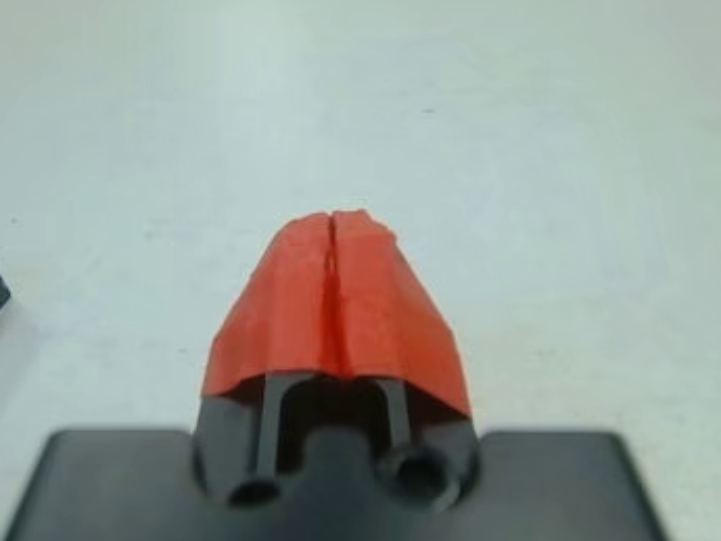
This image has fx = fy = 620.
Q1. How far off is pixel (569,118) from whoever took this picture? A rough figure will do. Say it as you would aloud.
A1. Twenty-four centimetres.

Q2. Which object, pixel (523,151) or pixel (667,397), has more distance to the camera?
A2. Pixel (523,151).

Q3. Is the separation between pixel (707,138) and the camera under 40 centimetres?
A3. Yes.

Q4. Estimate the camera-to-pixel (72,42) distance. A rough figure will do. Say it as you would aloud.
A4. Thirty-nine centimetres.

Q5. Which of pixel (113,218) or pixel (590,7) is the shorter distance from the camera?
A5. Pixel (113,218).

